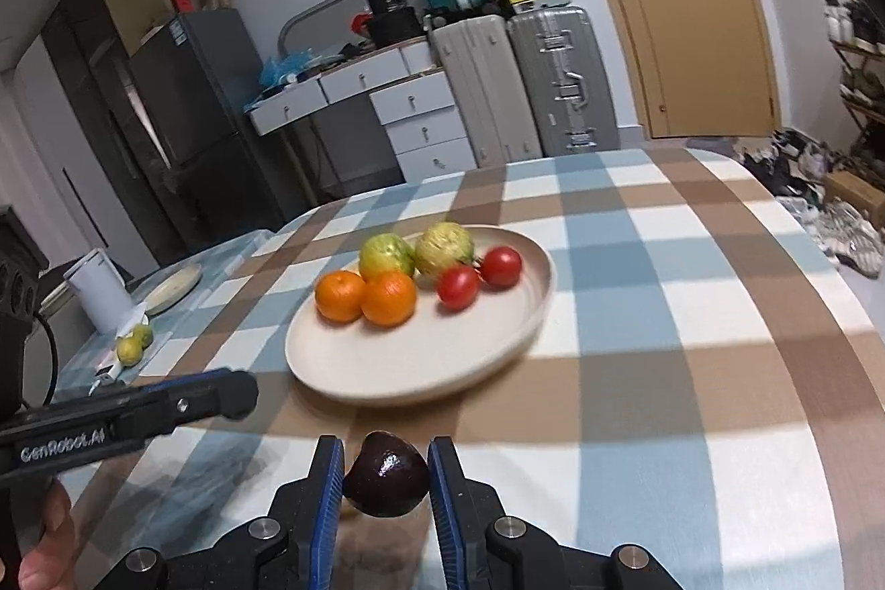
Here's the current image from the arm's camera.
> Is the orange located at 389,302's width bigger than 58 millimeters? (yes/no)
No
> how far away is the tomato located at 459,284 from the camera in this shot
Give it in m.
Depth: 0.287 meters.
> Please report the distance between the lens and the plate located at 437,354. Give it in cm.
The depth is 27.0 centimeters.
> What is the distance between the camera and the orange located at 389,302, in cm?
Approximately 29.8 centimeters.
